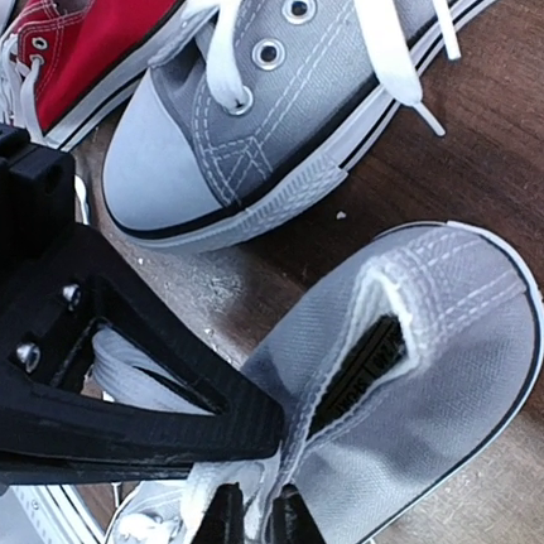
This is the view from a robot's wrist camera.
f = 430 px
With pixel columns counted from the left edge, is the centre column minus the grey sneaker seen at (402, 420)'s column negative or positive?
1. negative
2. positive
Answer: 1.
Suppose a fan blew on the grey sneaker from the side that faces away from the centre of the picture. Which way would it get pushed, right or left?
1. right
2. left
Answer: 2.
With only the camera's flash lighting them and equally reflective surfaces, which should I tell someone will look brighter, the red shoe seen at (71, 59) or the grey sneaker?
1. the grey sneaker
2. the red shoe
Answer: 1.
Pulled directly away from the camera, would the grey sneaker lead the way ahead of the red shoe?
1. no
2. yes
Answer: 1.
